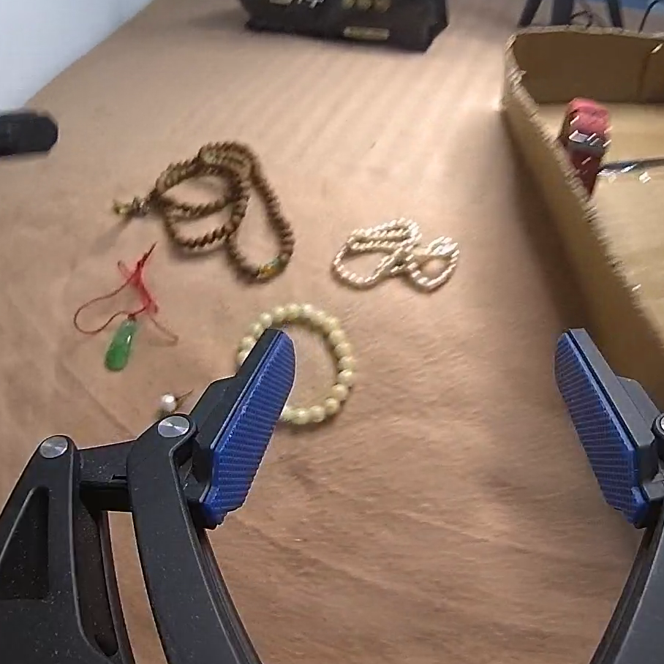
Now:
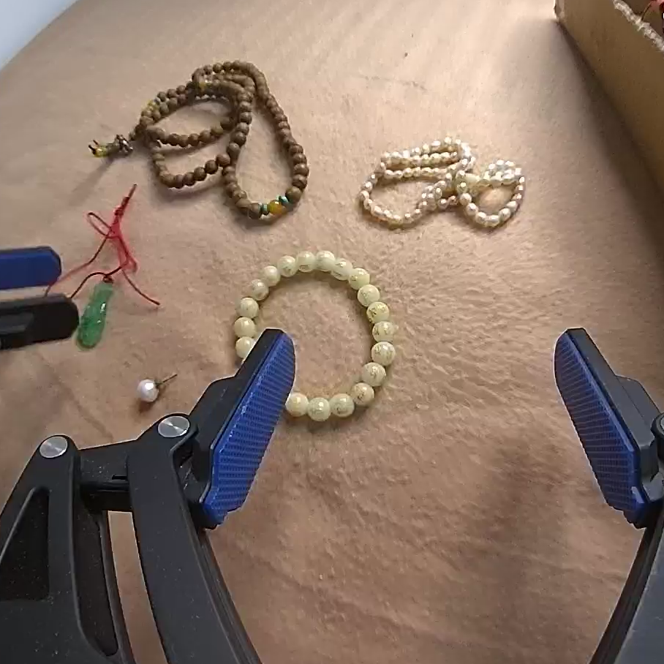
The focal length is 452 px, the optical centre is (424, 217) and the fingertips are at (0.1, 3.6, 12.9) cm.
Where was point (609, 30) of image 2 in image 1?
[529, 133]
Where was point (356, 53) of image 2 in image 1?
[333, 141]
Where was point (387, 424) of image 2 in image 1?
[348, 428]
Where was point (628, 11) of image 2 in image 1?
[539, 123]
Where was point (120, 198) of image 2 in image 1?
[140, 252]
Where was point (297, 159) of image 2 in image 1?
[285, 232]
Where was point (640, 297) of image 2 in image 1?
[539, 342]
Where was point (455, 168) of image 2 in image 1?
[406, 243]
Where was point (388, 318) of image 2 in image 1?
[351, 354]
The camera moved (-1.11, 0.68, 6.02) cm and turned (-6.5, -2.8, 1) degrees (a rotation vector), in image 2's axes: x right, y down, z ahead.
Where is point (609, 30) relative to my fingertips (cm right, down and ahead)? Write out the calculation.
In image 1: (529, 133)
Lens distortion: too large to triangulate
Estimated depth ≈ 17.3 cm
Right of the camera ≈ 8.1 cm
Down from the camera ≈ -8.2 cm
Offset = (right, down, depth) - fingertips = (8.1, -8.2, 17.3) - (0.1, 3.6, 12.9) = (8.0, -11.8, 4.4) cm
Is that point where the fingertips would close? no
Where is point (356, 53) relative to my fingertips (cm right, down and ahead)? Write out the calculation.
In image 1: (333, 141)
Lens distortion: too large to triangulate
Estimated depth ≈ 24.5 cm
Right of the camera ≈ -3.9 cm
Down from the camera ≈ -9.4 cm
Offset = (right, down, depth) - fingertips = (-3.9, -9.4, 24.5) - (0.1, 3.6, 12.9) = (-4.0, -13.0, 11.6) cm
Is that point where the fingertips would close? no
